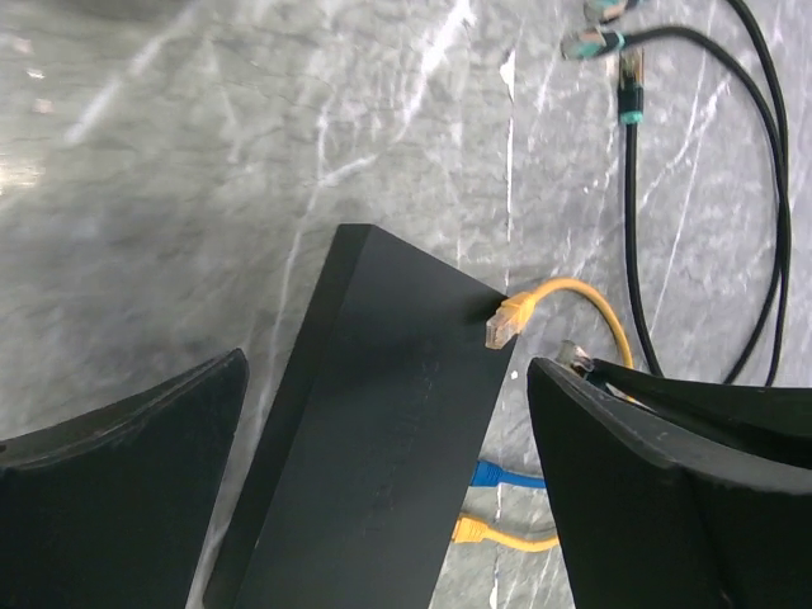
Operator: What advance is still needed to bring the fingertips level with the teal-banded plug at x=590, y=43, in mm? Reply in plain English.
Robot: The approach-axis offset between the TCP and the teal-banded plug at x=590, y=43 is 216 mm.
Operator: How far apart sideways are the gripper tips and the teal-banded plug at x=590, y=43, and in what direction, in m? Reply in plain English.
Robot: Taken left-right from the claw, the teal-banded plug at x=590, y=43 is located 0.110 m to the right.
